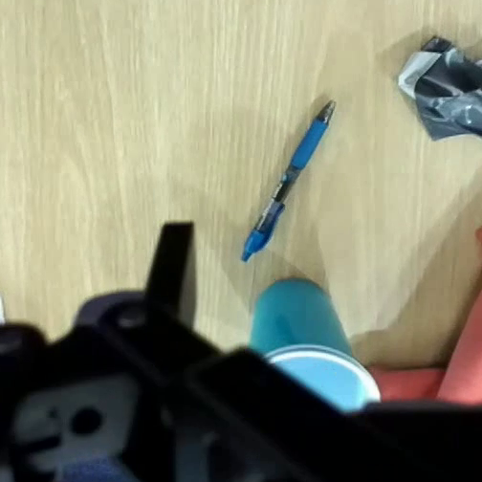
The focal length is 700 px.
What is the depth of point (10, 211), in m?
0.519
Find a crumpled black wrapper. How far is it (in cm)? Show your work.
Position in the image: (462, 95)
Edges: (436, 37), (477, 137)
Apparent size = √((477 - 436)² + (137 - 37)²) = 108 px
Physical size ≈ 7.5 cm
Depth = focal length · physical size / apparent size = 700 · 7.5 / 108 = 48.6 cm
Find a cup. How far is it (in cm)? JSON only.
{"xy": [295, 318], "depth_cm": 46.6}
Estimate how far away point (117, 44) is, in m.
0.479
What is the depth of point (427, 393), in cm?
55.3
